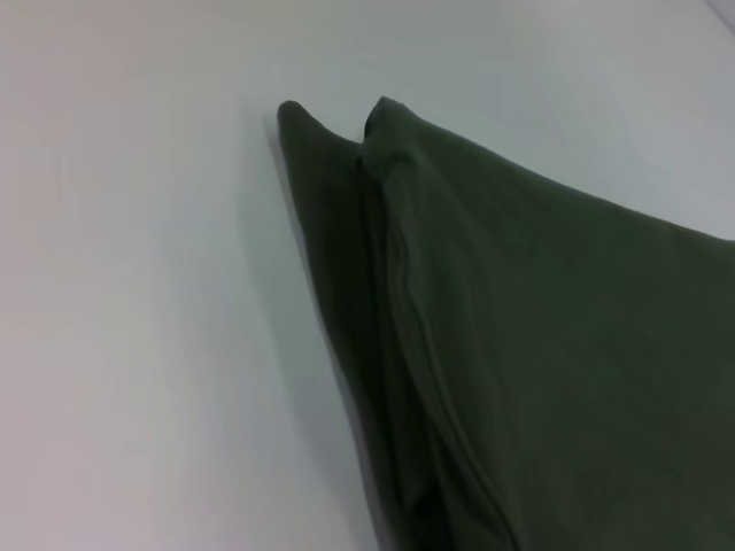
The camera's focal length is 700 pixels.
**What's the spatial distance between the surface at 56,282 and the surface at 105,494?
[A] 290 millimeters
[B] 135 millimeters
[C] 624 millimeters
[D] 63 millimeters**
[D]

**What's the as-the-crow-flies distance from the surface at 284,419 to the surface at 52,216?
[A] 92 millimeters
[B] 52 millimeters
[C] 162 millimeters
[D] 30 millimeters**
[A]

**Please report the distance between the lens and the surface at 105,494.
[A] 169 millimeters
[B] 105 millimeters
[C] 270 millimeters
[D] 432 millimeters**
[A]

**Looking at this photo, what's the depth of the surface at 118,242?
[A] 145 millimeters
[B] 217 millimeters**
[B]

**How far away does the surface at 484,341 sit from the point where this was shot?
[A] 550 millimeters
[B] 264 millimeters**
[B]

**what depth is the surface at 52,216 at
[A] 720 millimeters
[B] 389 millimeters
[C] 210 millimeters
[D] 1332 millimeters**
[C]

